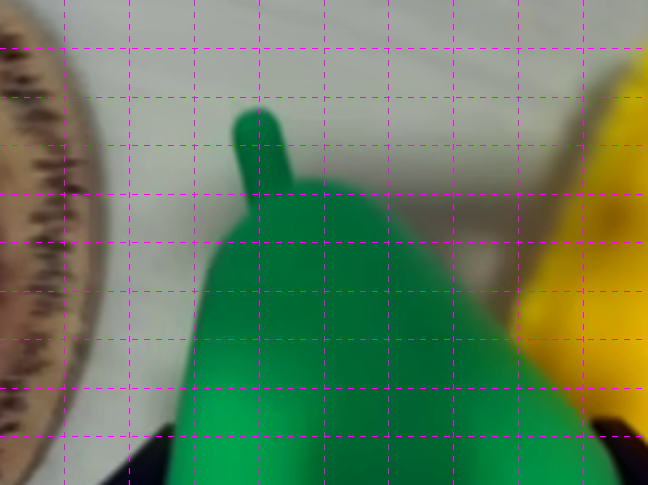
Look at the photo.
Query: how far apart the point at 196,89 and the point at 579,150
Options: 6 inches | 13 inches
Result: 6 inches
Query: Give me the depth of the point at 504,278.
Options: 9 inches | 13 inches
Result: 13 inches
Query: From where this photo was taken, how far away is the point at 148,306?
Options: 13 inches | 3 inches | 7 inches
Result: 13 inches
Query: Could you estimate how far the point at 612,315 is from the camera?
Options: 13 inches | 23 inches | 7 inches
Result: 13 inches
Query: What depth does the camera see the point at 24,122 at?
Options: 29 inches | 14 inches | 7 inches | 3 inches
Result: 14 inches
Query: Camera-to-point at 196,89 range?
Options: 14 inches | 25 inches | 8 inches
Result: 14 inches
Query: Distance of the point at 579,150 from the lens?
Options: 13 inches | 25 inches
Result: 13 inches
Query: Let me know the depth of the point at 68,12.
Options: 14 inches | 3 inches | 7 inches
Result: 14 inches
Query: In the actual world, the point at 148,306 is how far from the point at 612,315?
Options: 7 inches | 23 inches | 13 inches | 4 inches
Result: 7 inches
